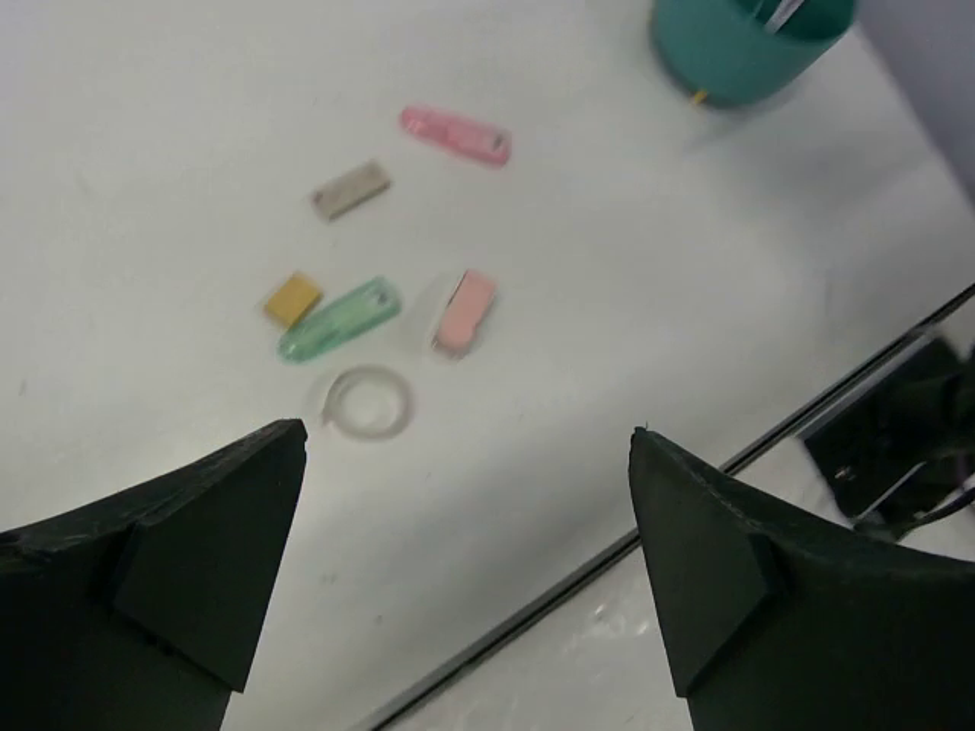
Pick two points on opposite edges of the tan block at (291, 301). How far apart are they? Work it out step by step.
Actual span ~ 3.5 cm
Opposite edges: (274, 319), (311, 282)
Span in the image = sqrt((311 - 274)**2 + (319 - 282)**2) = 52 px
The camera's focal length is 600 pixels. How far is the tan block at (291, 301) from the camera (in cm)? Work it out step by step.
Distance from the camera = focal length * actual span / span in the image = 600 * 3.5 / 52 = 40.4 cm
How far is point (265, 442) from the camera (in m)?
0.127
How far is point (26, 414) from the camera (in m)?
0.342
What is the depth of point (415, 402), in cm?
40.6
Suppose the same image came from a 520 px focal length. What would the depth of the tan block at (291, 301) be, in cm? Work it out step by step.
Distance from the camera = focal length * actual span / span in the image = 520 * 3.5 / 52 = 35.0 cm
